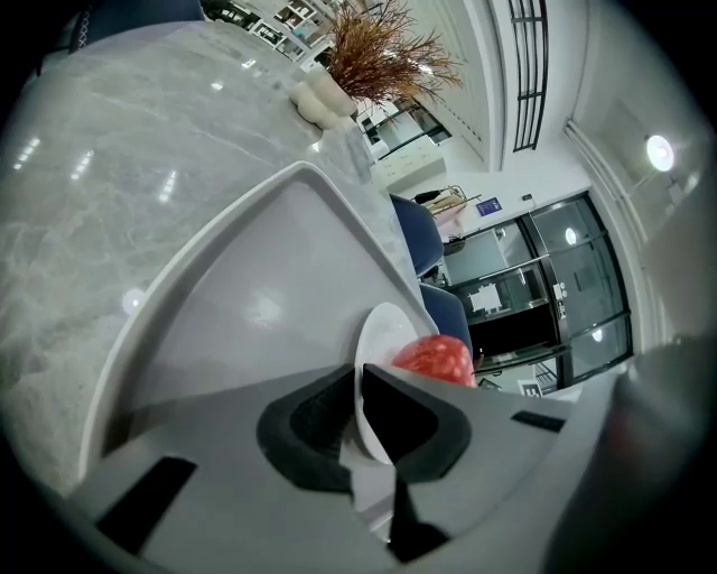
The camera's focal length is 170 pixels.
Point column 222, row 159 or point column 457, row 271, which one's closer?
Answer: Point column 222, row 159.
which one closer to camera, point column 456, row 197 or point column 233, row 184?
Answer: Point column 233, row 184.
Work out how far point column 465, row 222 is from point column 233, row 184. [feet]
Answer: 12.1 ft.
